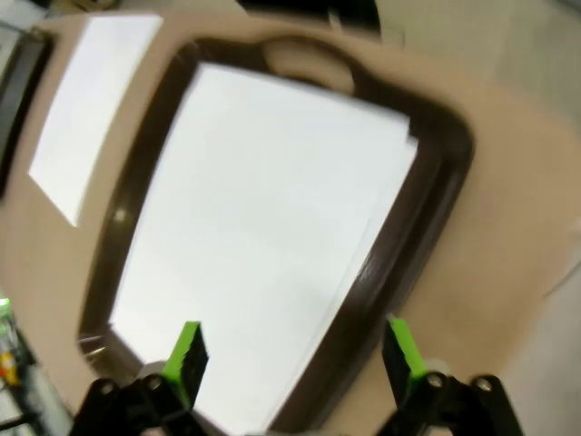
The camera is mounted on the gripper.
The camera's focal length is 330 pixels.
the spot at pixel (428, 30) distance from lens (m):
1.007
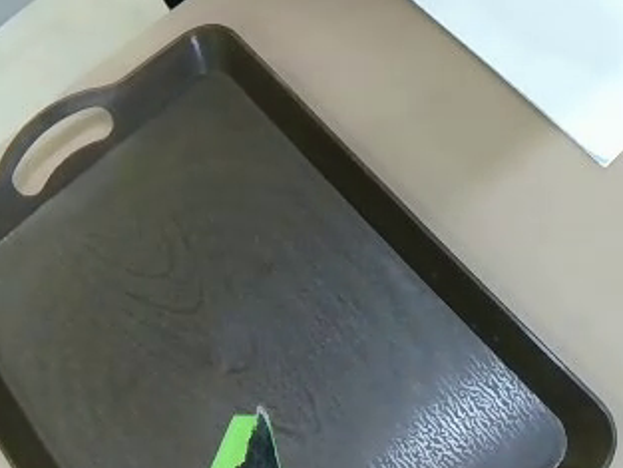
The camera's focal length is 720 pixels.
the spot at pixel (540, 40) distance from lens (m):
0.486
